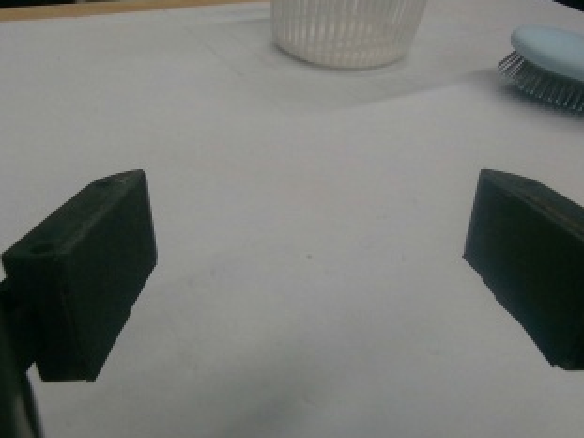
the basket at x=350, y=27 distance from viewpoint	30.1 cm.
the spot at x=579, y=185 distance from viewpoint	24.5 cm.
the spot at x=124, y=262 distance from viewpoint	8.8 cm.
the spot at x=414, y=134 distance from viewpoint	26.7 cm.
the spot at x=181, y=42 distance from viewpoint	33.7 cm.
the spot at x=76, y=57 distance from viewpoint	29.5 cm.
